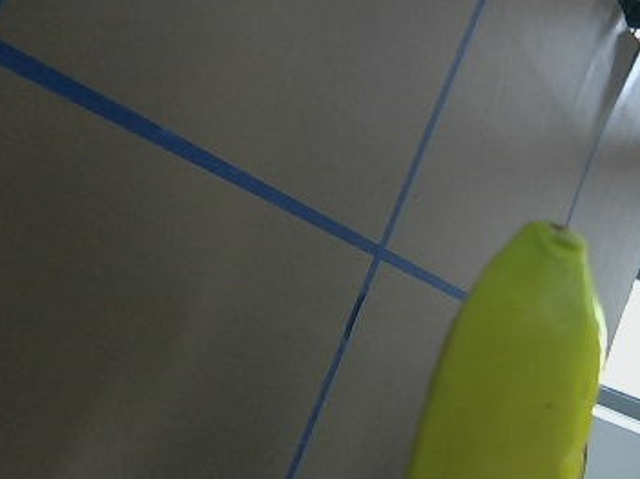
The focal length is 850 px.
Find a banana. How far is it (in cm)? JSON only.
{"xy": [495, 472], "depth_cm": 13.1}
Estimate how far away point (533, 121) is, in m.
0.885
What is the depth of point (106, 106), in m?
0.436
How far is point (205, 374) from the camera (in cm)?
55.1
